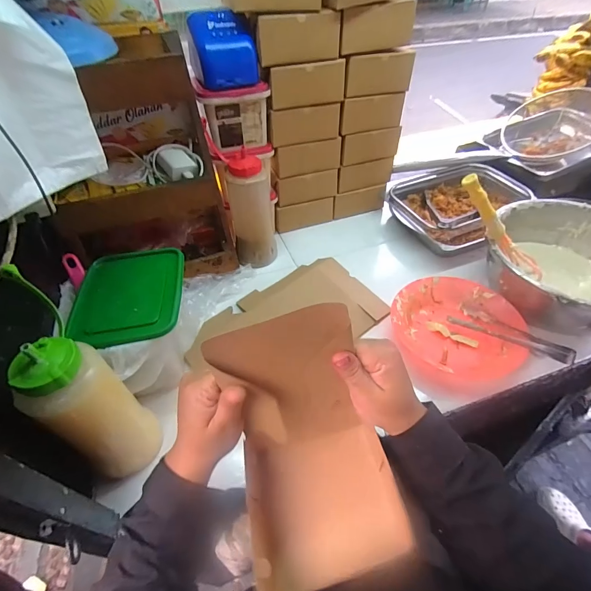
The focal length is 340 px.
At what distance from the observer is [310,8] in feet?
1.81

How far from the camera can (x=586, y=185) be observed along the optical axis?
3.641 feet

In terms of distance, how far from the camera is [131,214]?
55.3 centimetres

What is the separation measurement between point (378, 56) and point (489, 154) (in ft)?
1.64

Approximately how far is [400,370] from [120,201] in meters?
0.48

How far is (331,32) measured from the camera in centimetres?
58.1

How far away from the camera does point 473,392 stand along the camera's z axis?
55.2cm

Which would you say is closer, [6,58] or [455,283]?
[6,58]

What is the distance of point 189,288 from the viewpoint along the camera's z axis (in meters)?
0.65

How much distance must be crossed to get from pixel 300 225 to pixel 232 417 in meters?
0.63

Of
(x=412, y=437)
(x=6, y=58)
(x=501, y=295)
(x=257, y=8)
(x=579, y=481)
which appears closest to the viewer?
(x=412, y=437)

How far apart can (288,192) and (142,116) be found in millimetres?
314

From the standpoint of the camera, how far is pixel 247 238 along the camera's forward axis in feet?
2.30

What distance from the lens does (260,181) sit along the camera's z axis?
0.64m

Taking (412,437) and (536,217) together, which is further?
(536,217)

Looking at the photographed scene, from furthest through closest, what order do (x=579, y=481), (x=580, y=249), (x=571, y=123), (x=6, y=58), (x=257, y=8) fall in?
1. (x=579, y=481)
2. (x=571, y=123)
3. (x=580, y=249)
4. (x=257, y=8)
5. (x=6, y=58)

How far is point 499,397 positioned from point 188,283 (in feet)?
1.90

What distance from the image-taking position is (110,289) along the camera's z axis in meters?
0.51

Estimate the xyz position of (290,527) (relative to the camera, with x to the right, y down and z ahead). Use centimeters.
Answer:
(-0.5, 22.0, 31.3)

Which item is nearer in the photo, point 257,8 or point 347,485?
point 347,485

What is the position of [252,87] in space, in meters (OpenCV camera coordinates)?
(-0.077, -0.367, 0.603)

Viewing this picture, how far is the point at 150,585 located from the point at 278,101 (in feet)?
2.29

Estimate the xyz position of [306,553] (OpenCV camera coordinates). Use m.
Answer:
(0.010, 0.237, 0.303)
